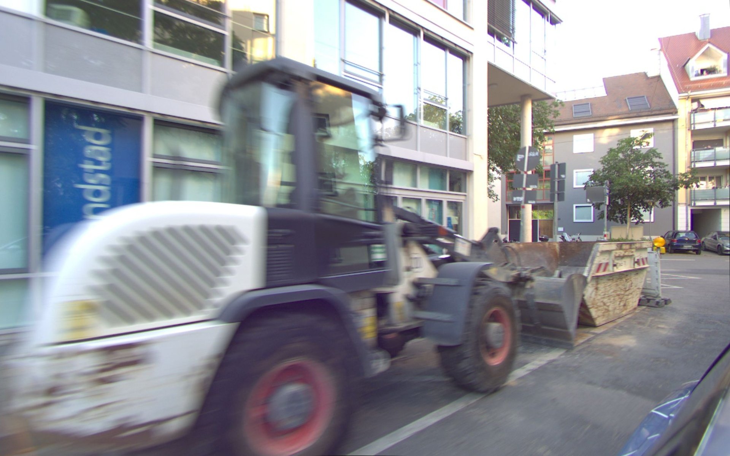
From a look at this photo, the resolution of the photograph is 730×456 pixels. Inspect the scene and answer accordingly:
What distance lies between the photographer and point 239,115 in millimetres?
3254

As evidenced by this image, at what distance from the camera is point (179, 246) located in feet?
6.45

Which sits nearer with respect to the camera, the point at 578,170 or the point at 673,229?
the point at 673,229

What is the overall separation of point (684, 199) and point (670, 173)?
7.00 meters

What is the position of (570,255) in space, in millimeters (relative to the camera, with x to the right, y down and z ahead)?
(4808, 702, 8625)

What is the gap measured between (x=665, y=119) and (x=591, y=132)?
5065mm

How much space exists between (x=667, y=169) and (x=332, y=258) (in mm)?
30328

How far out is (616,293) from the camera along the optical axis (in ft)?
20.4

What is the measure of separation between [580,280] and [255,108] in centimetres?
439

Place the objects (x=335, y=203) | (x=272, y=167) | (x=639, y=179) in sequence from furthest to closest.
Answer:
(x=639, y=179) → (x=335, y=203) → (x=272, y=167)

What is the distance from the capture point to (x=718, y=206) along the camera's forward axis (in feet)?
97.2

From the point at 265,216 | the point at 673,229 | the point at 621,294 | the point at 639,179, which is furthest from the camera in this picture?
the point at 673,229

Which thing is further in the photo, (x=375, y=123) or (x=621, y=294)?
(x=621, y=294)

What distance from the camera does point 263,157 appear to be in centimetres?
265

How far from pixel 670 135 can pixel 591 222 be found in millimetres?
8468

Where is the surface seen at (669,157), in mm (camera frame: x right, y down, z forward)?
(24358, -5003, 29689)

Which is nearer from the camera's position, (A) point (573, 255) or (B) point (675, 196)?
(A) point (573, 255)

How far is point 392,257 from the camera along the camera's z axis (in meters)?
3.74

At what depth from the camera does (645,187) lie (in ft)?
80.1

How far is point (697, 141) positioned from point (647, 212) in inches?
264

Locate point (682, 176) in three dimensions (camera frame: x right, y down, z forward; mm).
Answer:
(20651, -2878, 24172)

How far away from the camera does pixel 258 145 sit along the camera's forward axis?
109 inches

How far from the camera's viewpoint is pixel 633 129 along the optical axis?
30771 millimetres
